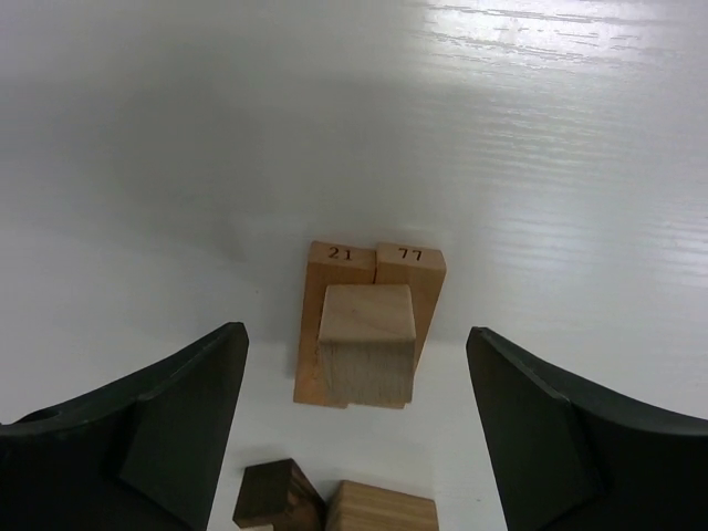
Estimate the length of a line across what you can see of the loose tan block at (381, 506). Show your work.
Physical size ≈ 6.1 cm
Edges: (329, 506), (435, 506)
Size in pixels = 435 − 329 = 106 px
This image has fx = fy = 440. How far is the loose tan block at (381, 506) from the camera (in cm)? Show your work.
Depth = focal length × physical size ÷ size in pixels = 440 × 6.1 ÷ 106 = 25.3 cm
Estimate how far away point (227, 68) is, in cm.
13.1
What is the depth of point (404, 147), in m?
0.14
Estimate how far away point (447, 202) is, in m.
0.15
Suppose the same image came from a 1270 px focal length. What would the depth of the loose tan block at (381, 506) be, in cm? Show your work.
Depth = focal length × physical size ÷ size in pixels = 1270 × 6.1 ÷ 106 = 73.1 cm
